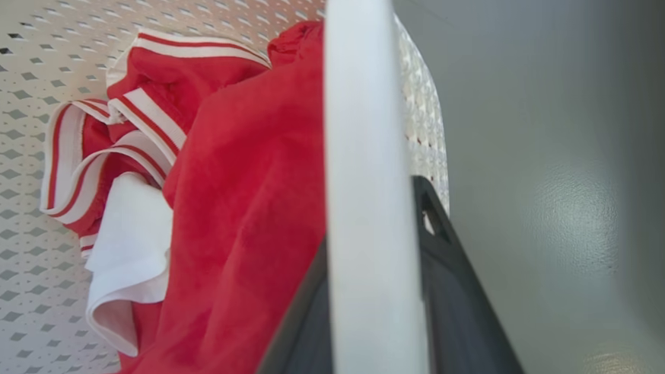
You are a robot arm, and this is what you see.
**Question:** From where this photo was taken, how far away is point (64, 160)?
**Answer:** 22.7 cm

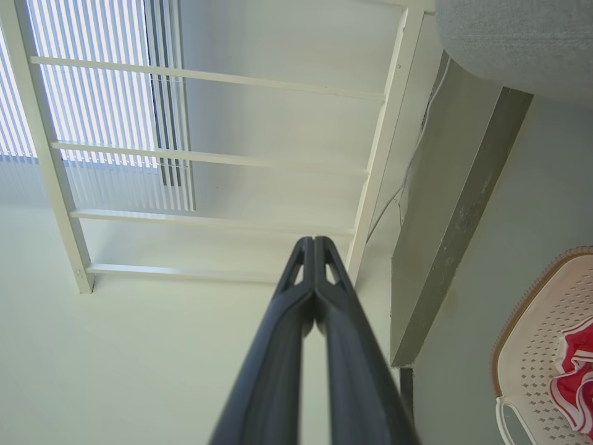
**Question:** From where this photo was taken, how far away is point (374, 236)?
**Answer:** 108.1 cm

